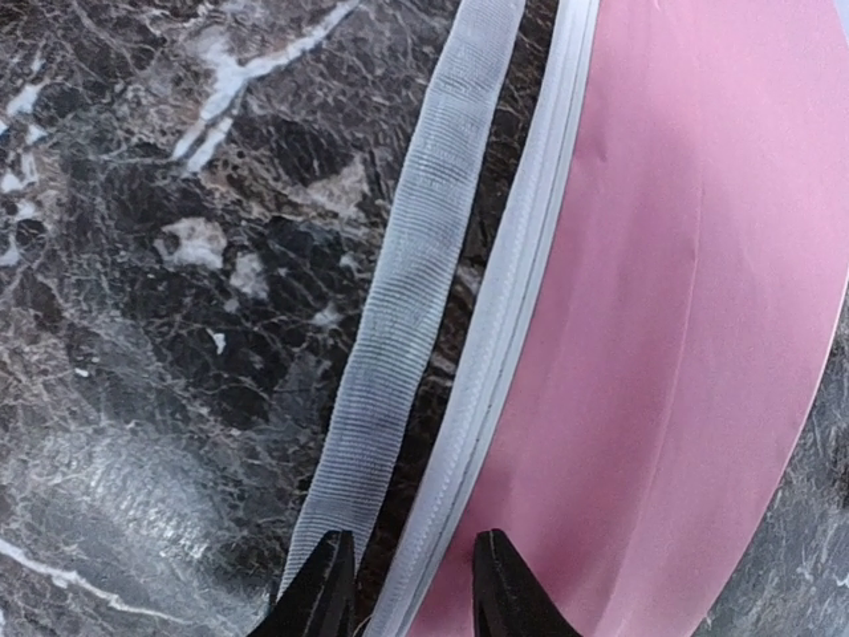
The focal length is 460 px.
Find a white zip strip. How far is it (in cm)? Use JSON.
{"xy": [525, 232], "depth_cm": 11.1}
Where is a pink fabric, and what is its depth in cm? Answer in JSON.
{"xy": [682, 328], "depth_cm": 12.6}
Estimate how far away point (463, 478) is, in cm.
10.8
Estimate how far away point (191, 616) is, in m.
0.093
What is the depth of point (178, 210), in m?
0.092
